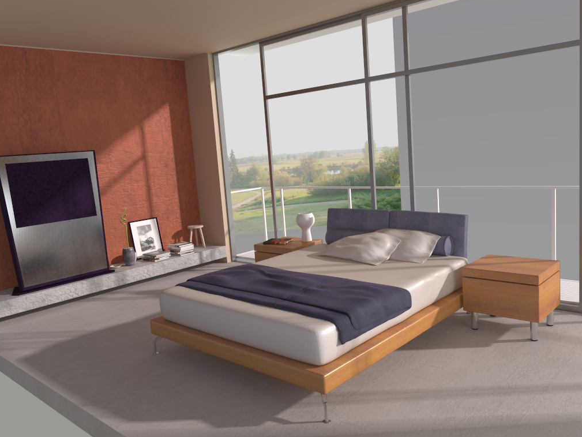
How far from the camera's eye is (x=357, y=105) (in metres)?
24.9

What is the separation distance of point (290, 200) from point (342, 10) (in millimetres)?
19480

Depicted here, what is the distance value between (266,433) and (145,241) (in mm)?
4860

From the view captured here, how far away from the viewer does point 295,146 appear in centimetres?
2479

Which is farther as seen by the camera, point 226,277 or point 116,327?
point 116,327

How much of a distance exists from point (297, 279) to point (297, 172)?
20.9m

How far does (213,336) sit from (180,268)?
3497 millimetres

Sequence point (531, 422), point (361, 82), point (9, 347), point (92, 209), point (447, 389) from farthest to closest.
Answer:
point (92, 209) → point (361, 82) → point (9, 347) → point (447, 389) → point (531, 422)

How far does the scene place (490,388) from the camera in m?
3.44

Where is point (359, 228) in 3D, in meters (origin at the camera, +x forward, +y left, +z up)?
(5.68, -0.76, -0.12)

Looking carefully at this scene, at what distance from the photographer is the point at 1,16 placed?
493 cm

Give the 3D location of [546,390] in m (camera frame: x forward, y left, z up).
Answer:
(3.36, -1.68, -1.13)

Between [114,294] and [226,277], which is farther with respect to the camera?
[114,294]

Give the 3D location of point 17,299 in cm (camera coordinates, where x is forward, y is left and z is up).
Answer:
(572, 307, -91)

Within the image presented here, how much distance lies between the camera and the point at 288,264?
501 cm

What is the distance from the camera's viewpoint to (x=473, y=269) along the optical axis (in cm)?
436

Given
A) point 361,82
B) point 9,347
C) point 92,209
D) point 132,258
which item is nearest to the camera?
point 9,347

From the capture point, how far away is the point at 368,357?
3.48m

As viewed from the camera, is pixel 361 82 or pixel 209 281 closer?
pixel 209 281

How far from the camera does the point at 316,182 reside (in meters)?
25.2

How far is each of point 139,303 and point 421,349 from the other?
346 cm

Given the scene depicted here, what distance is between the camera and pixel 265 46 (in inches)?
290

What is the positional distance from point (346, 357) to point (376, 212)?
2430 mm
